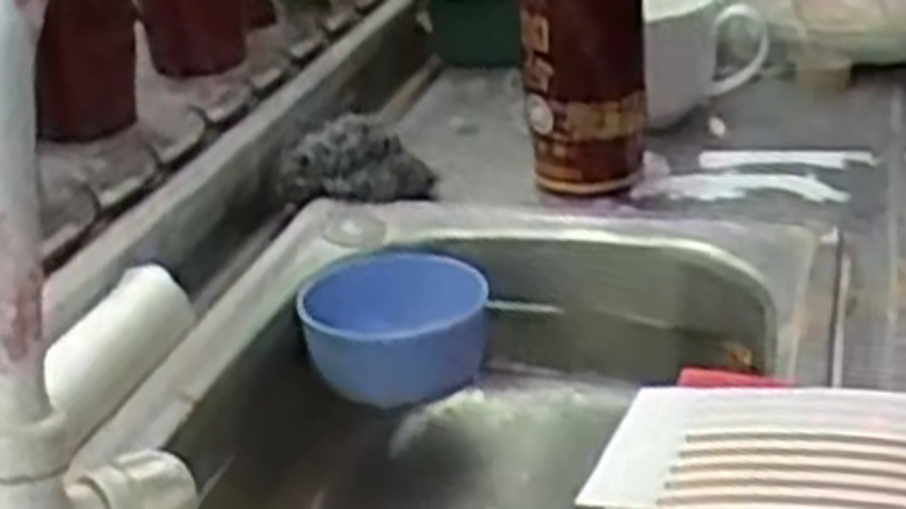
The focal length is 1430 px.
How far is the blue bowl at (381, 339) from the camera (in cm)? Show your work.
Edges: (301, 329), (488, 329)
Physical size: about 11.3 cm
Apparent size = 488 - 301 = 187 px
Distance = focal length * physical size / apparent size = 1430 * 11.3 / 187 = 86.4 cm
